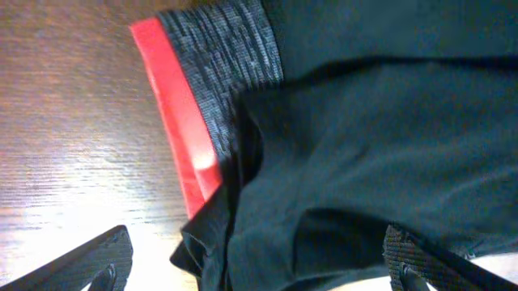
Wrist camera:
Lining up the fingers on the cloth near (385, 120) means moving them 71 millimeters right and 21 millimeters up.
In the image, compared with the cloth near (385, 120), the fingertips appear lower.
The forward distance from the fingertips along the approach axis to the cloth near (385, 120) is 67 millimeters.
